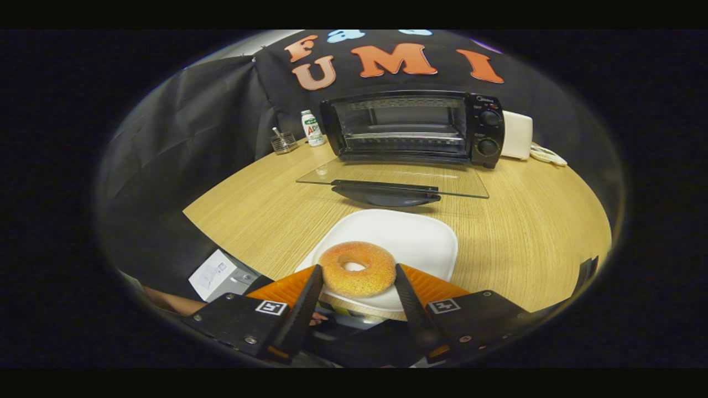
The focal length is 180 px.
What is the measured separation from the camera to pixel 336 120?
0.36 m

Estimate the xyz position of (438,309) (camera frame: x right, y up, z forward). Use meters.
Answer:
(0.039, -0.058, 0.068)

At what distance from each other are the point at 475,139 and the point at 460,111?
7.2cm

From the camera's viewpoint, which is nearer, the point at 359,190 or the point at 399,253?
the point at 399,253

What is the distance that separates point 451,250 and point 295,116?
45.27 inches

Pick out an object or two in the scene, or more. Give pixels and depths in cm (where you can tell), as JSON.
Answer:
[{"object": "wooden worktop", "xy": [530, 243]}, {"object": "white plate", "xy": [412, 237], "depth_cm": 19.9}, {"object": "sugared doughnut", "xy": [357, 268]}, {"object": "small bottle", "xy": [313, 128], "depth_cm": 60.8}, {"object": "toaster oven", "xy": [412, 128]}]

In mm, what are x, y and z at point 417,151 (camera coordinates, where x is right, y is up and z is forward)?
(123, 133, 350)

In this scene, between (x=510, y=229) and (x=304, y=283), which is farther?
(x=510, y=229)

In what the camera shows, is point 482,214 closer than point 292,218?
Yes

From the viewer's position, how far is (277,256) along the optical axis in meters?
0.22

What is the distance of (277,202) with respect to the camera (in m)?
0.34

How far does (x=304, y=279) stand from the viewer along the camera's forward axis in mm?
121

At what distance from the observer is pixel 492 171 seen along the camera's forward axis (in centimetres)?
29.7

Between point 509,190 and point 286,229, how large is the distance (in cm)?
38.8

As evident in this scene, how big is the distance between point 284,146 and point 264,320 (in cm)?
76.0

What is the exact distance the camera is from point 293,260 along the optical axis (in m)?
0.21

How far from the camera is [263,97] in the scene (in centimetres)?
81.4

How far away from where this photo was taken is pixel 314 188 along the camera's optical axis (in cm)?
34.7
